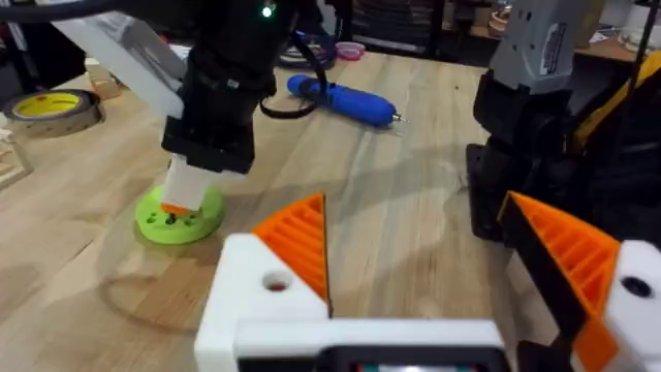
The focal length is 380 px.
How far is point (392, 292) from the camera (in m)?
0.351
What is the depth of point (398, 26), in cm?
160.7
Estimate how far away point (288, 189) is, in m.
0.465
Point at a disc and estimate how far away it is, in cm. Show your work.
Pixel: (177, 221)
Edge pixels: (134, 214), (222, 214)
Size in pixels = 222 - 134 = 88 px
Physical size ≈ 8.7 cm
Depth = focal length × physical size / size in pixels = 380 × 8.7 / 88 = 37.6 cm
